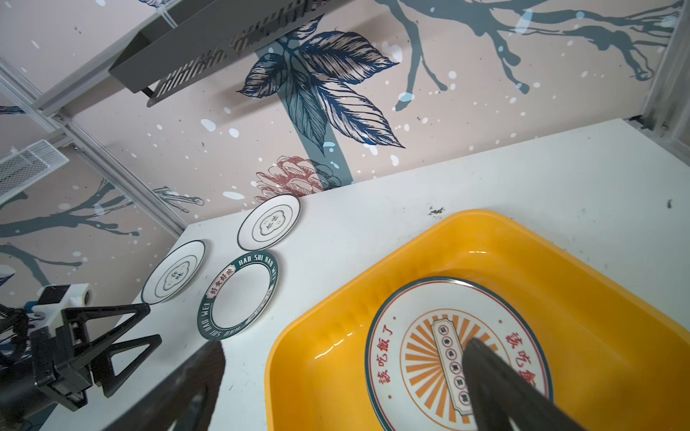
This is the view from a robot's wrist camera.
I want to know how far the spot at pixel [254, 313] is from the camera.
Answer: 439 mm.
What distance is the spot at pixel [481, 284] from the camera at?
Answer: 326 mm.
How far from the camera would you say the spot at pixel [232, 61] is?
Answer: 330 mm.
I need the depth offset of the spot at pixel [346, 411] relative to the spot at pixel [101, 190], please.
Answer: -375 mm.
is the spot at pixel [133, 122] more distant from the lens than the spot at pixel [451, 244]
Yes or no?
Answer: Yes.
